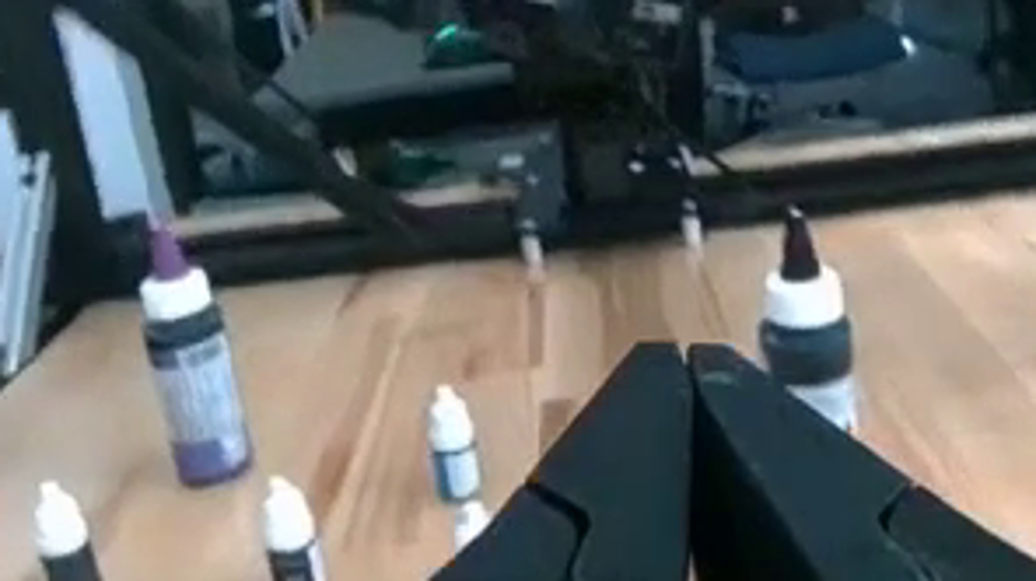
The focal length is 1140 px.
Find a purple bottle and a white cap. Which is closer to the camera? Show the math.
Purple bottle: pixel (190, 351), depth ≈ 50.1 cm
White cap: pixel (57, 523), depth ≈ 43.2 cm
Depths: 43.2 < 50.1
Answer: white cap
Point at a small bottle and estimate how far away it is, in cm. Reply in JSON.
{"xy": [292, 526], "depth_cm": 41.5}
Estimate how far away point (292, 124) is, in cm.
77.1
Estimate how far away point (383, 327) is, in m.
0.668
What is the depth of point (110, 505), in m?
0.499
